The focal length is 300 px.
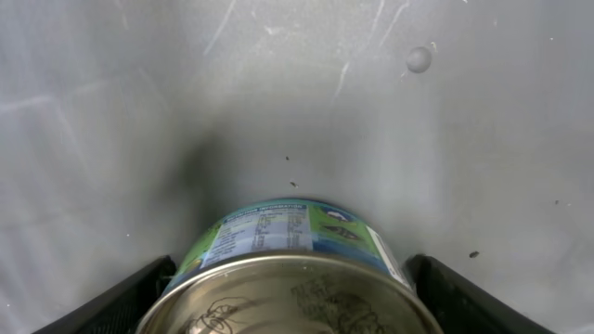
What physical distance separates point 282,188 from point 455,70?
0.061m

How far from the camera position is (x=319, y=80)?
0.280ft

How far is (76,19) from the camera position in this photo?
7.9 centimetres

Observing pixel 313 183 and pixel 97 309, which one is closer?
pixel 97 309

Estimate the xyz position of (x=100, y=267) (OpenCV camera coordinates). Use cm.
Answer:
(-6.8, 3.4, 10.3)

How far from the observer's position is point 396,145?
91 millimetres

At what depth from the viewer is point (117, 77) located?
0.084 m

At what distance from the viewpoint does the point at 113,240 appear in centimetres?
10.0

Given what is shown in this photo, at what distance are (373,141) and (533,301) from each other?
3.23 inches

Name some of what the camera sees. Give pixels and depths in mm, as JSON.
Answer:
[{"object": "basket", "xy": [390, 102], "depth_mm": 88}]

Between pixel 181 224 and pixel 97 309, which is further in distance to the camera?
pixel 181 224

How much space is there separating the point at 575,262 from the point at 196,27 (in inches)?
5.59

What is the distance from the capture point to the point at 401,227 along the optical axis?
0.099 meters

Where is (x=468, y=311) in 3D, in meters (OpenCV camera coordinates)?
(0.038, 0.032, 0.067)

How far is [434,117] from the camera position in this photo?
8.9 cm

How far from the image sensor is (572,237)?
0.328ft

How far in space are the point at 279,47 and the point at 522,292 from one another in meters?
0.115
